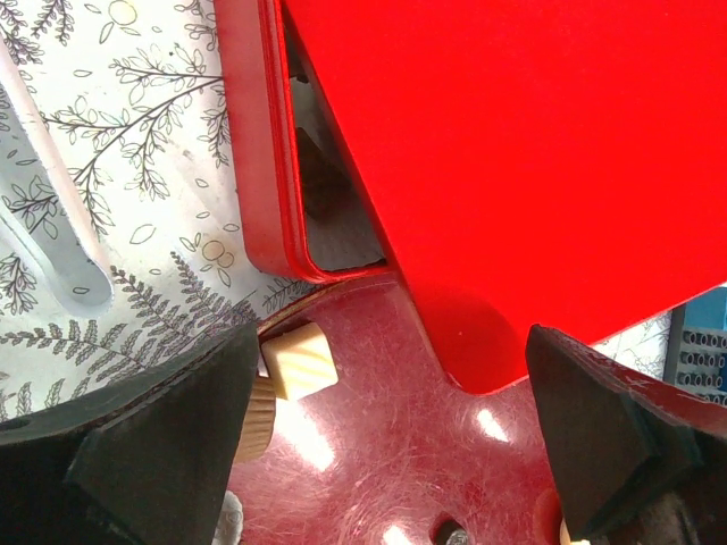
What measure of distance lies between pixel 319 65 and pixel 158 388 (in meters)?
0.116

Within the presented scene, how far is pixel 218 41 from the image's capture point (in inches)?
7.96

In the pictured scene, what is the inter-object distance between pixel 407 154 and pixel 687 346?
0.322 meters

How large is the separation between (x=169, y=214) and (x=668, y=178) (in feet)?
0.617

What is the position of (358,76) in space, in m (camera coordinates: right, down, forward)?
(-0.001, -0.065, 0.164)

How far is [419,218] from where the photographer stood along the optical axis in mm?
160

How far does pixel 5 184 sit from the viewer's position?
0.578 ft

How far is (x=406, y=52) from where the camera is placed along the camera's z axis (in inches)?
6.56

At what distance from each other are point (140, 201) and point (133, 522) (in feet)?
0.459

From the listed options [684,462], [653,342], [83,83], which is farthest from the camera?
[653,342]

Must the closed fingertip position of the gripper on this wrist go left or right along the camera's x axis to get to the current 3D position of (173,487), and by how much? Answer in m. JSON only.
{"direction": "left", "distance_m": 0.046}

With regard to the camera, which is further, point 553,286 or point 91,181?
point 91,181

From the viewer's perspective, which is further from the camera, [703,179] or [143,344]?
[143,344]

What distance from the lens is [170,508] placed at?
96 millimetres

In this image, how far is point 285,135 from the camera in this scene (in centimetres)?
15.7

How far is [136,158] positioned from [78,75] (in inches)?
1.31

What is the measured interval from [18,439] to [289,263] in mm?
109

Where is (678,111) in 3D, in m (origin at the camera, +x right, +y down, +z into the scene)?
(0.115, -0.059, 0.169)

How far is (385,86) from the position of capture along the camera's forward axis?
0.164 metres

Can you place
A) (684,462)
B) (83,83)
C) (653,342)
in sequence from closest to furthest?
(684,462), (83,83), (653,342)

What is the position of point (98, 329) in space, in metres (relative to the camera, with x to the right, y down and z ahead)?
(-0.099, 0.022, 0.191)

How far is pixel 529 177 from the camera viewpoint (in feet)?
0.536

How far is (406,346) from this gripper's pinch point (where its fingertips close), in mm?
102

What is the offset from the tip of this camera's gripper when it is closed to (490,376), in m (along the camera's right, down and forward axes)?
(0.032, 0.013, 0.006)

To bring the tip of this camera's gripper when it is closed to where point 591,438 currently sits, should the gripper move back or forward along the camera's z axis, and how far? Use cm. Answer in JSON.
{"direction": "back", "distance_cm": 5.1}

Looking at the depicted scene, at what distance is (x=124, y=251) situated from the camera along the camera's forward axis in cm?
19.3

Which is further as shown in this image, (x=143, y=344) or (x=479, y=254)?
(x=143, y=344)
